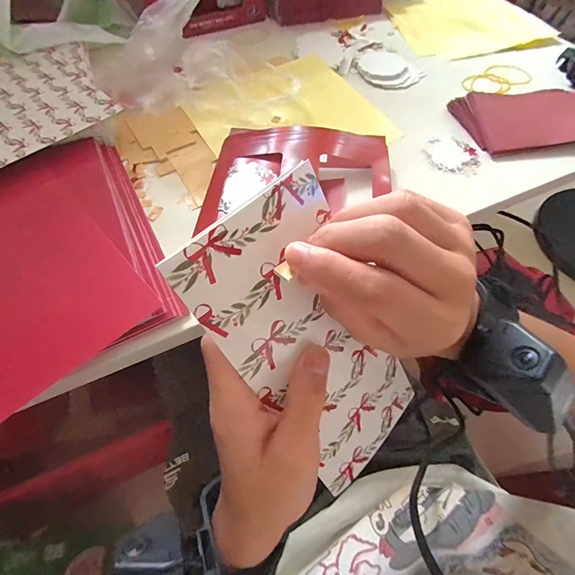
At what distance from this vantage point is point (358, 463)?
205 millimetres

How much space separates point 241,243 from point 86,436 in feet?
1.909

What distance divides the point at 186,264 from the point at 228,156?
290mm

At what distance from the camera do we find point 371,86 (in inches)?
18.86

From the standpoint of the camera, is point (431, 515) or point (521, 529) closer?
point (521, 529)

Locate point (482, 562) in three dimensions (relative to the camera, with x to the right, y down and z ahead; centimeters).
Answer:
(12.7, 17.9, 21.5)

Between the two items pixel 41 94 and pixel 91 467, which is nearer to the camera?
pixel 41 94

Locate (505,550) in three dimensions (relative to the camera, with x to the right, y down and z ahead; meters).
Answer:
(0.144, 0.174, 0.219)

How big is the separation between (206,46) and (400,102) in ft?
0.896

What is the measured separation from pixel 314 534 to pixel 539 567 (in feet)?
0.574

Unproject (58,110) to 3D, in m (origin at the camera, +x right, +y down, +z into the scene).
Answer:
(-0.266, -0.206, 0.384)

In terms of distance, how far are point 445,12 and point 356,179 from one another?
50.9 cm

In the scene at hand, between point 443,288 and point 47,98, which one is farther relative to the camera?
point 47,98

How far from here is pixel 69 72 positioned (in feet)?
1.395

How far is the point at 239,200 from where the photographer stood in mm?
339

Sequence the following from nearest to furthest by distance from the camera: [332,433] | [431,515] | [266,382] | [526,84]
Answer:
1. [266,382]
2. [332,433]
3. [431,515]
4. [526,84]

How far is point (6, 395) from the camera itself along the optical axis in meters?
0.268

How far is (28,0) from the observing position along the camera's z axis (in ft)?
1.970

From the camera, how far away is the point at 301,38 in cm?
53.4

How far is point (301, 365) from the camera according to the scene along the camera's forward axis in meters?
0.161

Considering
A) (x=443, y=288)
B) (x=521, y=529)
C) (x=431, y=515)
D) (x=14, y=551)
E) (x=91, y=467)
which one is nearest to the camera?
(x=443, y=288)

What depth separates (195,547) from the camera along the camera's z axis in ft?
0.544

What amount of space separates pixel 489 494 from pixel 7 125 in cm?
59.8
